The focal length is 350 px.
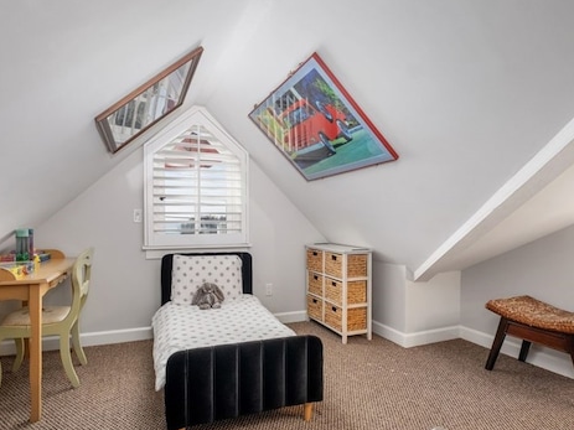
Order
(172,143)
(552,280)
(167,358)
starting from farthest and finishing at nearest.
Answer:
(172,143), (552,280), (167,358)

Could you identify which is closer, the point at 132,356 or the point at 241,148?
the point at 132,356

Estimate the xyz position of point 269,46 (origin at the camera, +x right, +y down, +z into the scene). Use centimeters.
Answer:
(-11, -101, 215)

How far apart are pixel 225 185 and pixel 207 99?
2.66ft

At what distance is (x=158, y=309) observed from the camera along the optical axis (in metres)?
3.26

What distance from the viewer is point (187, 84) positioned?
2516 mm

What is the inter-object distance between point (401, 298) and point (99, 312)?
8.99ft

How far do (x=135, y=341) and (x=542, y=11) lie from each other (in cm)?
351

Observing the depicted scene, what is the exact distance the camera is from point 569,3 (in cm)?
118

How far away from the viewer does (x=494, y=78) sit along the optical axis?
1.50m

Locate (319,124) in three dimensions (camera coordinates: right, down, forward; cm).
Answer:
(22, -62, 245)

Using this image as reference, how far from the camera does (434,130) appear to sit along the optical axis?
6.14 feet

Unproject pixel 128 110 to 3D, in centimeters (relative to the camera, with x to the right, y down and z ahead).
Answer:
(-95, -62, 209)

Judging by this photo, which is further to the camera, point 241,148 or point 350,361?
point 241,148

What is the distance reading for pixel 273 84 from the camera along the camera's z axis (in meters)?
2.45

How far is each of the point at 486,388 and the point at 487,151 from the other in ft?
5.53

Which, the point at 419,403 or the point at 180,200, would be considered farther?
the point at 180,200

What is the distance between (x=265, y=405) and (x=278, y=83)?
6.56ft

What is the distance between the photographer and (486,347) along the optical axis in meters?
3.21

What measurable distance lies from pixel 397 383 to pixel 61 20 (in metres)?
2.70

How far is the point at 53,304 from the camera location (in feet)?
9.74

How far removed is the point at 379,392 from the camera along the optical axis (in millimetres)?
2360

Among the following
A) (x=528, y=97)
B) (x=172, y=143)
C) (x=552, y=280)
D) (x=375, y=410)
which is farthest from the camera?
(x=172, y=143)
